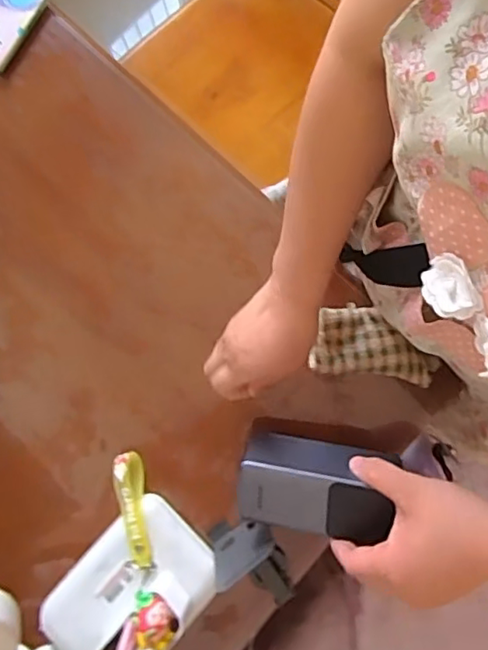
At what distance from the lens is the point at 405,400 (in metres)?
0.669

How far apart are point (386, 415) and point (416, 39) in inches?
19.92

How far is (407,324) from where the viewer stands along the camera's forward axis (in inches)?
16.48

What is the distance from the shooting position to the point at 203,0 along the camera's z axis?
916 millimetres

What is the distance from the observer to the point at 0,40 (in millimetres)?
582

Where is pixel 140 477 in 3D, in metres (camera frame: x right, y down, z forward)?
(-0.096, 0.135, 0.551)

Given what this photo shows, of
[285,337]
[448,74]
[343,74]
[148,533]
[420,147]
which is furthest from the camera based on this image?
[148,533]

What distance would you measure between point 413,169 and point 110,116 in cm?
42.4

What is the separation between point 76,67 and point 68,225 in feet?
0.622

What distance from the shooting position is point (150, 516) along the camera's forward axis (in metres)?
0.541

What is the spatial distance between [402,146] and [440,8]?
7.4cm

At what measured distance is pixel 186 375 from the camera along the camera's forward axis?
57.0 centimetres

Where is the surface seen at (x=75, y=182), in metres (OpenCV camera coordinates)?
(-0.186, -0.161, 0.590)

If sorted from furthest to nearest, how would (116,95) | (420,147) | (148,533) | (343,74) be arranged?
(116,95), (148,533), (343,74), (420,147)

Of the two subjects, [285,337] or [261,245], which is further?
[261,245]

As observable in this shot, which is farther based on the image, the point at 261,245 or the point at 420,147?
the point at 261,245

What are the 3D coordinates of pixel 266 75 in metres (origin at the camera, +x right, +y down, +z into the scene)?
(0.041, -0.457, 0.928)

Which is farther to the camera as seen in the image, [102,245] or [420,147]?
[102,245]

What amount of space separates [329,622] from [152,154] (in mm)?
659

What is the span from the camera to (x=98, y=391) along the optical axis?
572 mm

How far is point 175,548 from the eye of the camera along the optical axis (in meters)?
0.536

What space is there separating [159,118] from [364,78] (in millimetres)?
317

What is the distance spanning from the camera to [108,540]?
55.2 cm
